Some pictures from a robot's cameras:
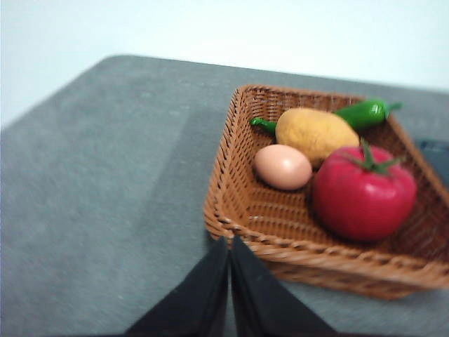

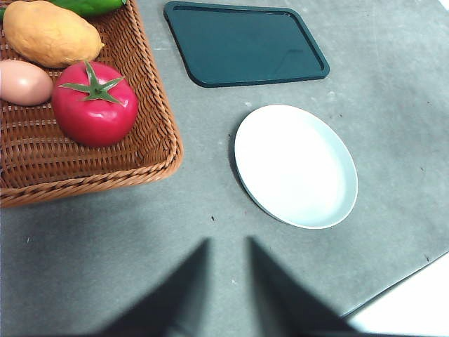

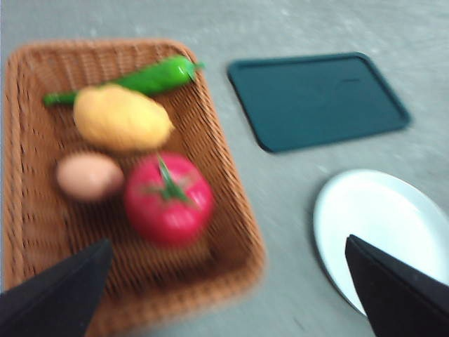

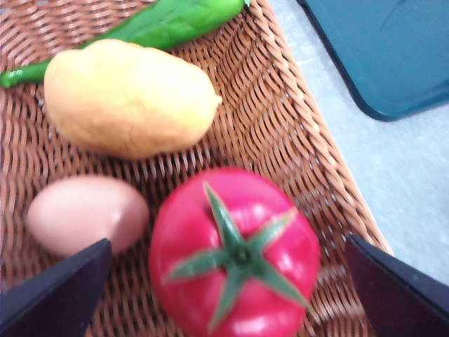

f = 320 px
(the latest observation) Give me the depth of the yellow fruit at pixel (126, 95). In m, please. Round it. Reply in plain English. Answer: Around 0.16 m.
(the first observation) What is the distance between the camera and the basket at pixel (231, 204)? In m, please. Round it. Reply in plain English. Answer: Somewhere near 0.26 m.
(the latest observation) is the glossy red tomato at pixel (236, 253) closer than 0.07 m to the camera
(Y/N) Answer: N.
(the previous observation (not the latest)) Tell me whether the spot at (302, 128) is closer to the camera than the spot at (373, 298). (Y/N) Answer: N.
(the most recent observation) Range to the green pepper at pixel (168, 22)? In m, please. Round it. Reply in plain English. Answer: That's 0.20 m.
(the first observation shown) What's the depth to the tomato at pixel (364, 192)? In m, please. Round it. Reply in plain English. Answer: It's about 0.24 m away.
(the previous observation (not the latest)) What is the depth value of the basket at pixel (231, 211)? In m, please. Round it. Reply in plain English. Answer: 0.30 m, roughly.
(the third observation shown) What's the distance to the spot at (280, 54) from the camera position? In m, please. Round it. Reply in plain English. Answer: 0.52 m from the camera.
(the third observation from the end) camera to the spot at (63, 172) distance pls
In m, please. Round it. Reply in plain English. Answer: Depth: 0.32 m.
